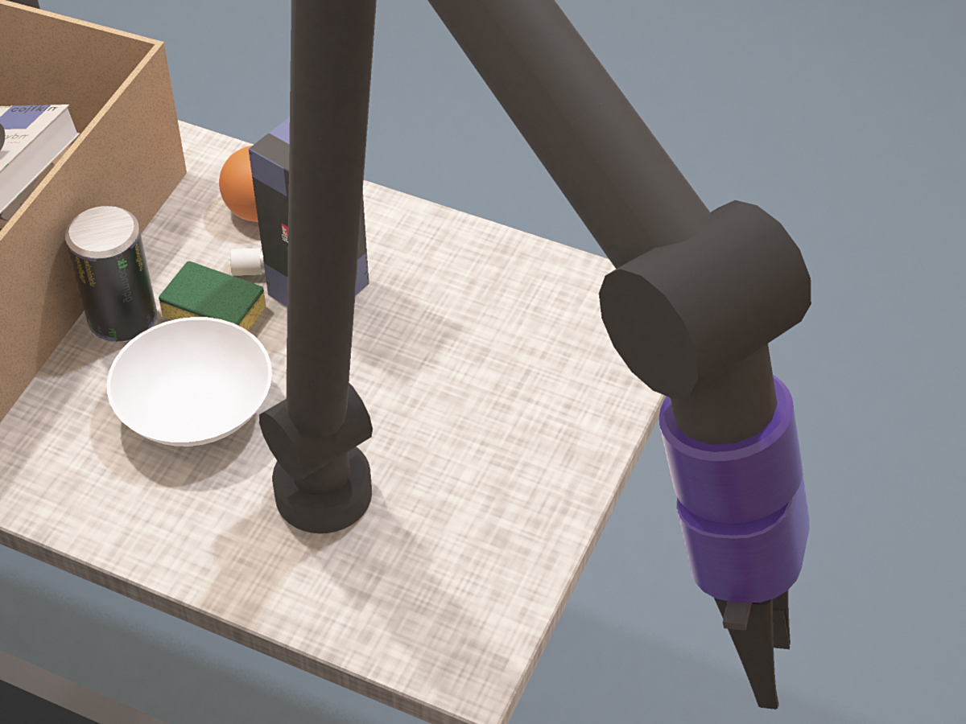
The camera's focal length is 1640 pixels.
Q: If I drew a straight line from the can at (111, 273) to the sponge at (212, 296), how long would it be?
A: Roughly 11 centimetres.
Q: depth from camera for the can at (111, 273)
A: Roughly 147 centimetres.
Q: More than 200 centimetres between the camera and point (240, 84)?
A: Yes.
